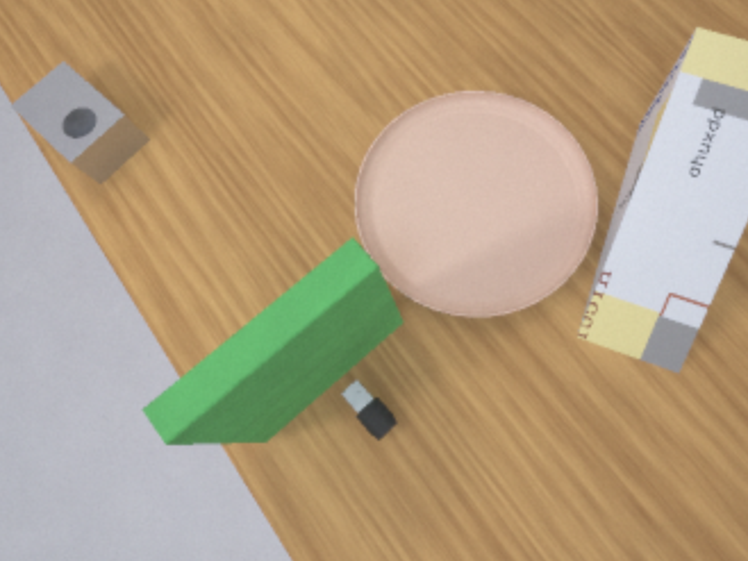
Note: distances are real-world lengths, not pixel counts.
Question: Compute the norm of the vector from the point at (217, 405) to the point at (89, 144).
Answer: approx. 0.233 m

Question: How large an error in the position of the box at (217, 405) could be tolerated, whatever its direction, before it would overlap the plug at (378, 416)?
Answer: approx. 0.009 m

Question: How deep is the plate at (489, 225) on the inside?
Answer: approx. 0.010 m

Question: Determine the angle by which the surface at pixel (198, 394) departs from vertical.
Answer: approx. 89°

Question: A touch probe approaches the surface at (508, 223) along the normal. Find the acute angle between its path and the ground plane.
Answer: approx. 90°

